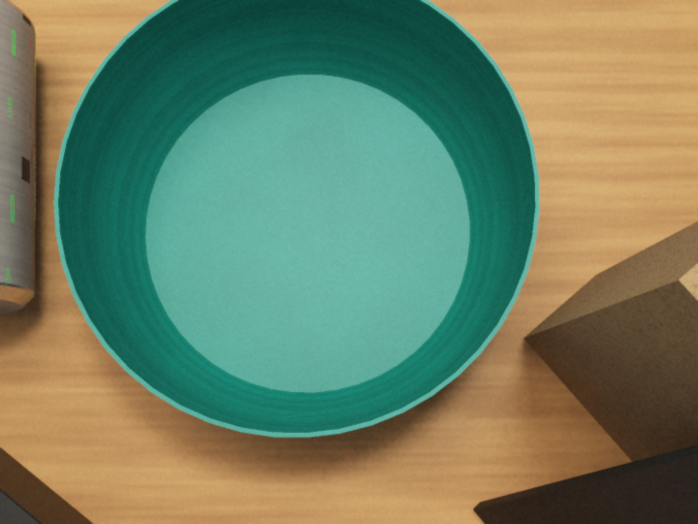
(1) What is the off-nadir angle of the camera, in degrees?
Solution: 10
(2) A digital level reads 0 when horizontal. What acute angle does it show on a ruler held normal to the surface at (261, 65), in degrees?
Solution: 24
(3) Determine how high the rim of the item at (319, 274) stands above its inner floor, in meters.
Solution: 0.061
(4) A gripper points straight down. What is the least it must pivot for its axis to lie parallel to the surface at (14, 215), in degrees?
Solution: 13
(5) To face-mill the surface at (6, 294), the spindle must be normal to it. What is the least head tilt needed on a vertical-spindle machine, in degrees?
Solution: 80
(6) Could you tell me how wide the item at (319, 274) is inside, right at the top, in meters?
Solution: 0.153
